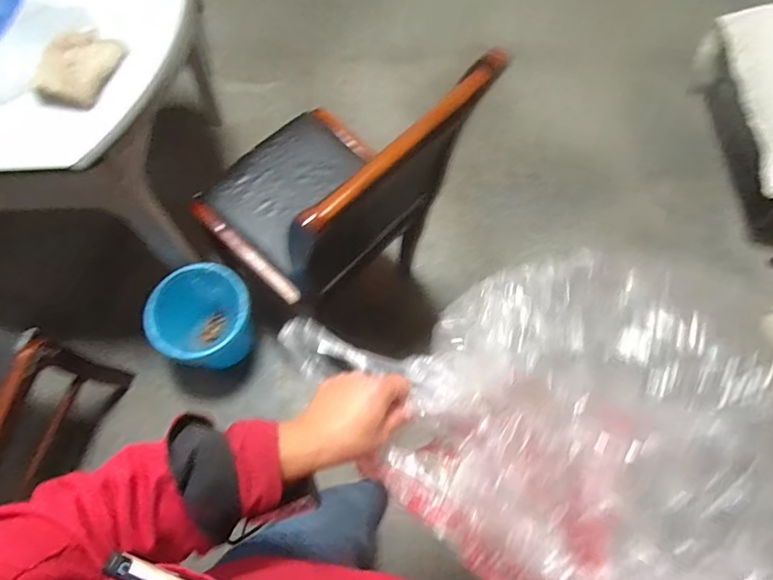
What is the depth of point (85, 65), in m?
0.917
